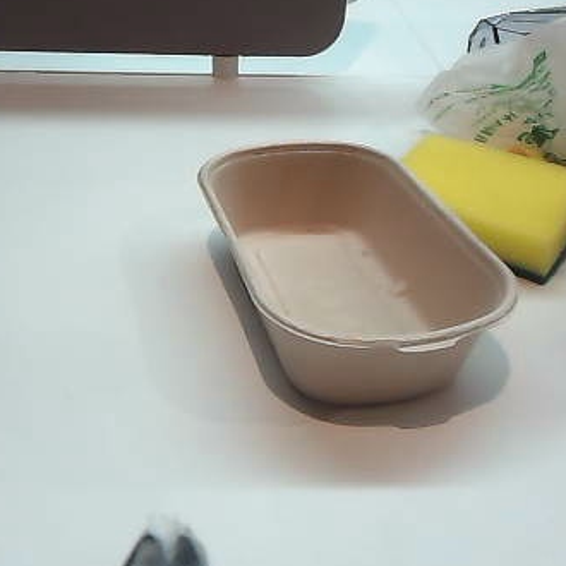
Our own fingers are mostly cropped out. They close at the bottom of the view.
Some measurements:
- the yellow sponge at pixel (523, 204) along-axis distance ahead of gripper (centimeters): 30.9
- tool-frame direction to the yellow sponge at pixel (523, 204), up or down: down
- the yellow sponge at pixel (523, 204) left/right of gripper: right
